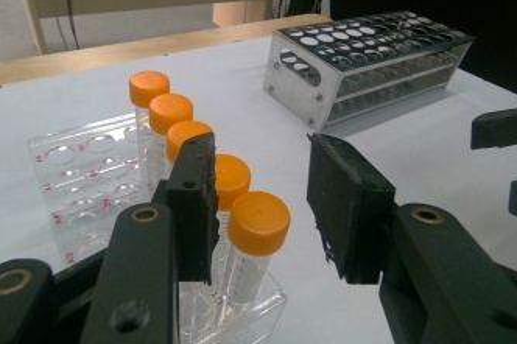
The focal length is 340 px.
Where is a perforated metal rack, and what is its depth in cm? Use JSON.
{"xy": [349, 66], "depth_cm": 32.1}
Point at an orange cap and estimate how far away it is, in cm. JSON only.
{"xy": [259, 217], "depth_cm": 11.3}
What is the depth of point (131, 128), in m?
0.22
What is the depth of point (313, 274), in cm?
23.4
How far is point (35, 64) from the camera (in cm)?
44.7
